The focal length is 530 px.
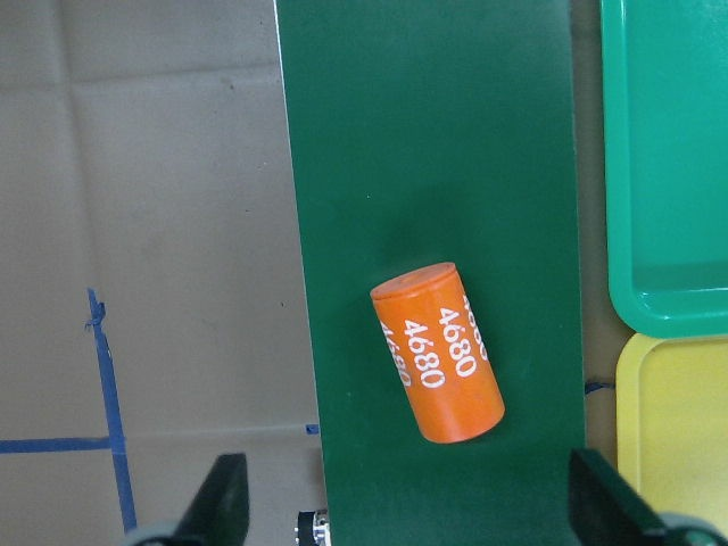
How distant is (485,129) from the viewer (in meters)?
0.272

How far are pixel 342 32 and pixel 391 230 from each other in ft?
0.340

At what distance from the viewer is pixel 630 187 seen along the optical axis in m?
0.341

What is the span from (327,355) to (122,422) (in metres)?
0.190

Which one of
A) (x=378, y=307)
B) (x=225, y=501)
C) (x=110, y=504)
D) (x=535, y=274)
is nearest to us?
(x=225, y=501)

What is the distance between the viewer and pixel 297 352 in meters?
0.367

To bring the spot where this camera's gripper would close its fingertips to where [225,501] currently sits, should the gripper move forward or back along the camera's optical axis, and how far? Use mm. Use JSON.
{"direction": "back", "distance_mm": 37}

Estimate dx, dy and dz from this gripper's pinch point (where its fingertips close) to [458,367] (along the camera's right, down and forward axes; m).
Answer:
(0.032, -0.012, 0.096)

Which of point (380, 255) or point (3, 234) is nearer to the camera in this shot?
point (380, 255)

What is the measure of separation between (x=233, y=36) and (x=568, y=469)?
0.335 m

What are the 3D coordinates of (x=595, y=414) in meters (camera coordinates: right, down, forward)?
(0.156, 0.101, 0.366)

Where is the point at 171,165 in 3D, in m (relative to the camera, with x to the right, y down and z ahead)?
(-0.134, -0.070, 0.352)

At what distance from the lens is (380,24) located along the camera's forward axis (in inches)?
10.46

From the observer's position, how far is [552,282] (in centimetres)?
28.1

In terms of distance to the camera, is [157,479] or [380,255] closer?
[380,255]

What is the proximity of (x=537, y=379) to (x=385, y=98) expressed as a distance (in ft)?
0.563

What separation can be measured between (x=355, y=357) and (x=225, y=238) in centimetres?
13.3

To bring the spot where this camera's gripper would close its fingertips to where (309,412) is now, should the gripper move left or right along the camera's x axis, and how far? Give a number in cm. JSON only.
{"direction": "left", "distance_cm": 5.4}

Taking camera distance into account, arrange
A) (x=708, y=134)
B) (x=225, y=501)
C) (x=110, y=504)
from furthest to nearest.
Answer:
(x=110, y=504) → (x=708, y=134) → (x=225, y=501)

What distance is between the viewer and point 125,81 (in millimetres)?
345

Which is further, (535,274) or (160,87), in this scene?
(160,87)

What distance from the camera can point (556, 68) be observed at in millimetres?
266

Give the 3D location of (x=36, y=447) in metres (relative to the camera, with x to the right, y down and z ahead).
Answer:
(-0.245, 0.131, 0.383)

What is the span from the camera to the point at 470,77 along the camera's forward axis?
26.8 centimetres

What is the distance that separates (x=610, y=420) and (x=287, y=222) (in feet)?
0.859

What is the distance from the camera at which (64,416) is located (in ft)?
1.245

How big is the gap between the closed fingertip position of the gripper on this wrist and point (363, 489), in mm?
156
